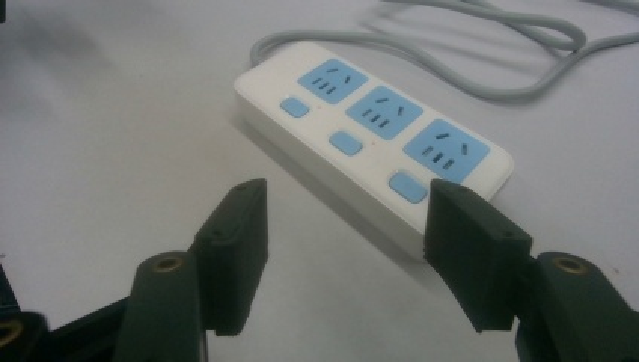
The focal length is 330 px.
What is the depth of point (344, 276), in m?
0.168
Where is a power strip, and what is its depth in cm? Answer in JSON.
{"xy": [374, 142], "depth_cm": 17.8}
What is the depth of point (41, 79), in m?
0.275
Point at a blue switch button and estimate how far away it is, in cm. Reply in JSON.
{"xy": [409, 187], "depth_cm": 16.1}
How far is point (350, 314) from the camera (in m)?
0.158
